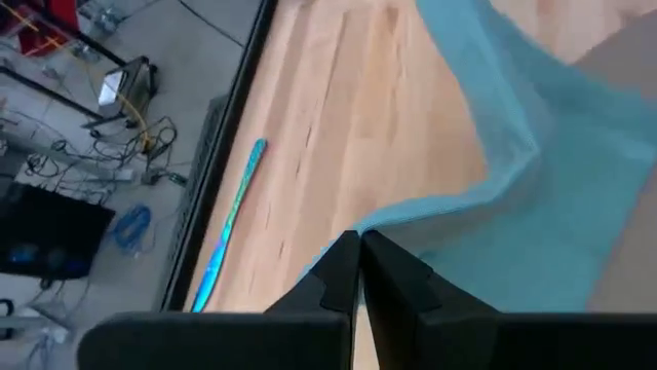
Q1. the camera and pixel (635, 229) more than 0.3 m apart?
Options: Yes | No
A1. No

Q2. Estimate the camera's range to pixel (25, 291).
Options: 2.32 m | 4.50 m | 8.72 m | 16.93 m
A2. 2.32 m

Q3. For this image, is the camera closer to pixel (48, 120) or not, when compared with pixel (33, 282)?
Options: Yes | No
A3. No

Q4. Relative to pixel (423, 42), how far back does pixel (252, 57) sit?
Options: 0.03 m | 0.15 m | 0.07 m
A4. 0.15 m

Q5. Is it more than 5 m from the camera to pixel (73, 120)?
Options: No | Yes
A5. No

